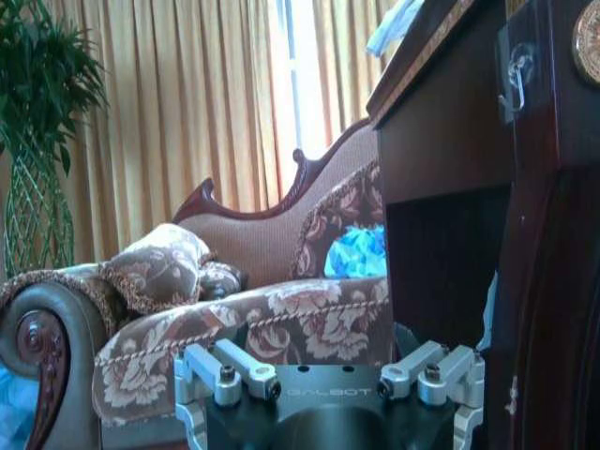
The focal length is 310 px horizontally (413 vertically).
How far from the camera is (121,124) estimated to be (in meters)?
2.45

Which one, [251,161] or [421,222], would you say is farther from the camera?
[251,161]

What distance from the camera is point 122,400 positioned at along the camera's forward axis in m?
0.88

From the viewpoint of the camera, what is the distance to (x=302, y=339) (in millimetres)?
911

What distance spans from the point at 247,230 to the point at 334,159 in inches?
25.37

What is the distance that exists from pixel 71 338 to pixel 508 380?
45.40 inches

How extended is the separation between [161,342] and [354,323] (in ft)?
1.91

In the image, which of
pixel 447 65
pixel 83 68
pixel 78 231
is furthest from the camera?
pixel 78 231

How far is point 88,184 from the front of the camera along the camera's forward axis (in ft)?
8.11

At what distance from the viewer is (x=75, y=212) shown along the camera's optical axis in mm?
2464

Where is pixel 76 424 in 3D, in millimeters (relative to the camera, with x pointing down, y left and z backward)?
(455, 712, -953)

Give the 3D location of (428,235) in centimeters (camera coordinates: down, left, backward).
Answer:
(0.6, -21.2, -51.3)

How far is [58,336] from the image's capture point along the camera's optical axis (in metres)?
0.95

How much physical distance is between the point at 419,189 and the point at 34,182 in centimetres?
225.9

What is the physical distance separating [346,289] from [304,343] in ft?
0.63

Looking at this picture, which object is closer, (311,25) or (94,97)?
(94,97)

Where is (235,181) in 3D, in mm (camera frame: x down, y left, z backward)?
(-305, 547, -2485)

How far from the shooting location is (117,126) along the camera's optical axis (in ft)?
8.03

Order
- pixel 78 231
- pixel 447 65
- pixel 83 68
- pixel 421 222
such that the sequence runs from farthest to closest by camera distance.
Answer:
pixel 78 231, pixel 83 68, pixel 421 222, pixel 447 65

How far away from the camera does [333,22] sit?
248.9cm

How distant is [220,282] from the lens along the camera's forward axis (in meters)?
1.45

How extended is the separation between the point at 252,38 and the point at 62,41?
1244 millimetres

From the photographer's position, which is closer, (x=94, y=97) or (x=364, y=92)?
(x=94, y=97)
